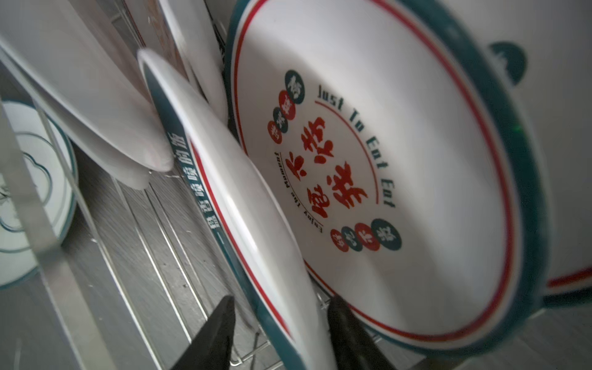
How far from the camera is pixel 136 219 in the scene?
239 mm

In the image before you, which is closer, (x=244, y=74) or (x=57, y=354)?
(x=244, y=74)

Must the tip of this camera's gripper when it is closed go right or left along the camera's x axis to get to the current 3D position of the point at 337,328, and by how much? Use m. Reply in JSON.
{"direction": "right", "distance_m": 0.021}

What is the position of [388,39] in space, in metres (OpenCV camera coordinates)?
(0.032, -0.042, 0.064)

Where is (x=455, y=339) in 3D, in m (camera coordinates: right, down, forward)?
(0.078, 0.064, 0.093)

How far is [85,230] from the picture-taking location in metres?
0.241

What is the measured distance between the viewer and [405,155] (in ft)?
0.260

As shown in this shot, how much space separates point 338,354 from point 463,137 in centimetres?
7.8

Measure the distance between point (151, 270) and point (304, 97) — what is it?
0.787 ft

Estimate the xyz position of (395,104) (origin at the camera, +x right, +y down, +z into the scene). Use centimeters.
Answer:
(4.0, -2.7, 7.4)

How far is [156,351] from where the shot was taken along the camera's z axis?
0.224 metres

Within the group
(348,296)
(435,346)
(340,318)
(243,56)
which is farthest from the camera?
(348,296)

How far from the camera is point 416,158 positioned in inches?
3.00

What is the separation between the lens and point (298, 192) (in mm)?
157

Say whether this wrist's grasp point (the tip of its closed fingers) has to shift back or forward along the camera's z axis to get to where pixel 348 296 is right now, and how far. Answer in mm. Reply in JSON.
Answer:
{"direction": "forward", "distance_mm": 54}

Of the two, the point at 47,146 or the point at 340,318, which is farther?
the point at 47,146

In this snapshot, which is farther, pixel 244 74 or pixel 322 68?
pixel 244 74

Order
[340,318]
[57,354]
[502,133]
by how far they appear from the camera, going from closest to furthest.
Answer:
[502,133], [340,318], [57,354]

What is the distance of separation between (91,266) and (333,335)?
0.946ft

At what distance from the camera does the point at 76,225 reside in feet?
0.794

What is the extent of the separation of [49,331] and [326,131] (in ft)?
1.196

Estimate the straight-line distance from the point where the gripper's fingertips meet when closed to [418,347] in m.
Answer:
0.078

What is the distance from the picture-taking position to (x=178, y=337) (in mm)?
224

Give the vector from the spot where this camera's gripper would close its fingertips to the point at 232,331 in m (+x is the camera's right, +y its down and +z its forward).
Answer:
(-0.016, -0.004, -0.024)

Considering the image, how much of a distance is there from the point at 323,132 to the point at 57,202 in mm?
319

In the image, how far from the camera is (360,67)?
0.077m

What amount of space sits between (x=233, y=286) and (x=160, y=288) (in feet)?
0.269
